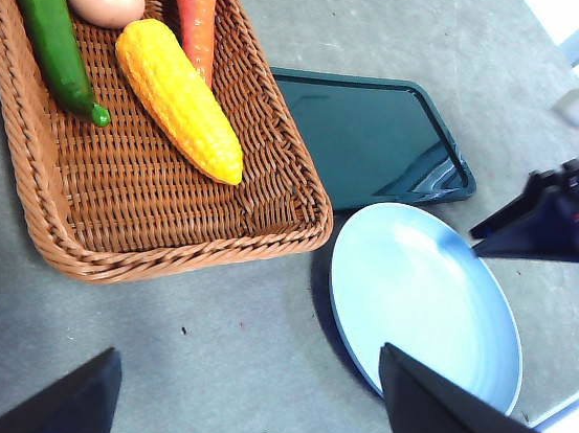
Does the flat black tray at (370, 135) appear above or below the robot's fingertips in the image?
above
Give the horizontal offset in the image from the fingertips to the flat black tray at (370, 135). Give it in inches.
right by 4.9
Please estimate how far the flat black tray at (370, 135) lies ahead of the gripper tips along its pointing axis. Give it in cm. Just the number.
40.9
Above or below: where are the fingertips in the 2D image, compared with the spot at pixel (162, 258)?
below
